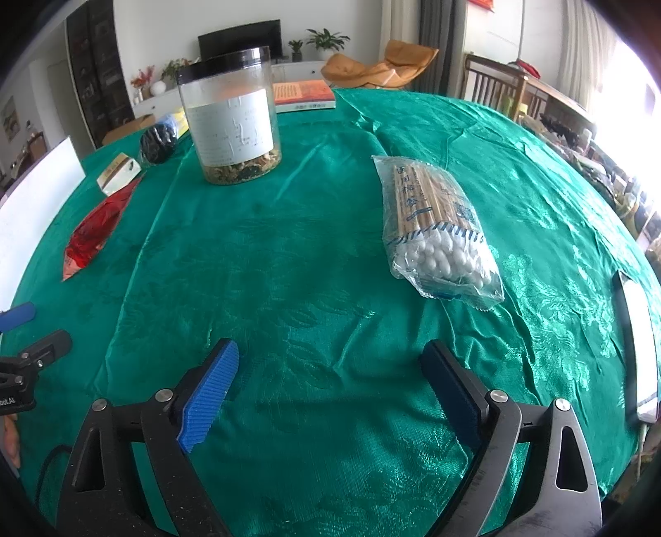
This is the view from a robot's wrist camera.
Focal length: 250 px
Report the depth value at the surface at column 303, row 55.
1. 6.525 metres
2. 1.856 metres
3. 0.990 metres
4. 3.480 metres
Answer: 2. 1.856 metres
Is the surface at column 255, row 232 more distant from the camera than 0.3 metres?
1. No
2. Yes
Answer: 1. No
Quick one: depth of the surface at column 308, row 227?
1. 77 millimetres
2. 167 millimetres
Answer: 2. 167 millimetres
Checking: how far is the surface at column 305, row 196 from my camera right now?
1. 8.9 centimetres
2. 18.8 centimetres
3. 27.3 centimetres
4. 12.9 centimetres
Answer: 2. 18.8 centimetres
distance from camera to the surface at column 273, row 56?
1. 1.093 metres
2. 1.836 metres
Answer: 2. 1.836 metres
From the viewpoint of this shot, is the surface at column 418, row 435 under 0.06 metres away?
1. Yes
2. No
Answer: 2. No
